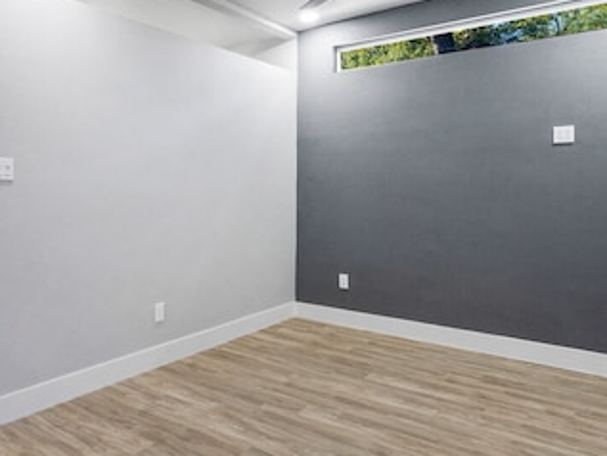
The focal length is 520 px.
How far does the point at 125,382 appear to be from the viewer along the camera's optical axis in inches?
129

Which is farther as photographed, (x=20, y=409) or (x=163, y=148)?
(x=163, y=148)

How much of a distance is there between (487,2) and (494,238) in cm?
181

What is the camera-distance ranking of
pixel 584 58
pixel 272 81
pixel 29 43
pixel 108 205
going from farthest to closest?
pixel 272 81 → pixel 584 58 → pixel 108 205 → pixel 29 43

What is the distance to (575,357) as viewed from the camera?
4.13 metres

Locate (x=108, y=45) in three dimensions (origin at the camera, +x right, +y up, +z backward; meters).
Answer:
(-1.25, 1.17, -3.03)

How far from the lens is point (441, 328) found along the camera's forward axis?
15.0 feet

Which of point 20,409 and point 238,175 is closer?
point 20,409

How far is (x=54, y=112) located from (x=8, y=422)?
5.67 feet

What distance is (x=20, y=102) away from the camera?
253cm

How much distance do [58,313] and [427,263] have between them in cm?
298

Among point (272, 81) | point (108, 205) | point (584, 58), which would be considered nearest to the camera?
point (108, 205)

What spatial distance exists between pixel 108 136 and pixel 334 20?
104 inches

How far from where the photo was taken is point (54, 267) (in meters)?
2.82

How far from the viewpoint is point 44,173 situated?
107 inches

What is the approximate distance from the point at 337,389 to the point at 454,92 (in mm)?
2503

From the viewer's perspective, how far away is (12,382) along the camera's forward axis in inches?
103

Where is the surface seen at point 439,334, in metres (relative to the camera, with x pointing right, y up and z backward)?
(1.03, -0.84, -4.58)

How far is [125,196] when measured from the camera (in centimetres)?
327

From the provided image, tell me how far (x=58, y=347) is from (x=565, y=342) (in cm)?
347

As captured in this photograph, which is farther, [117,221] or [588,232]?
[588,232]

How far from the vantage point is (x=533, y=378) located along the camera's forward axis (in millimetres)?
3903

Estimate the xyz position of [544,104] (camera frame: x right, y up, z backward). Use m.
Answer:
(1.67, 0.91, -4.09)
